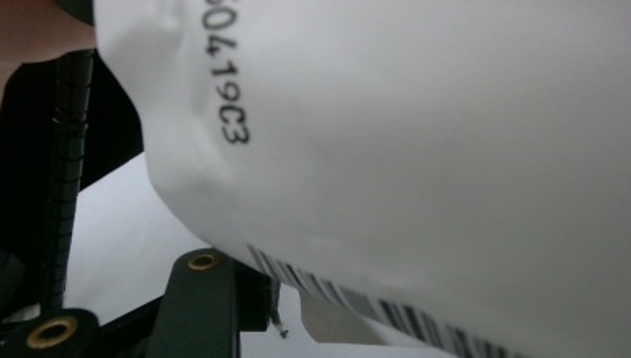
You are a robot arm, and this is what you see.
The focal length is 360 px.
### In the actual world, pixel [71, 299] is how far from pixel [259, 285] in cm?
22.1cm

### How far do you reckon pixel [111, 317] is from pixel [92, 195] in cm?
16.7cm

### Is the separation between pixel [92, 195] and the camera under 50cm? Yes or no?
Yes

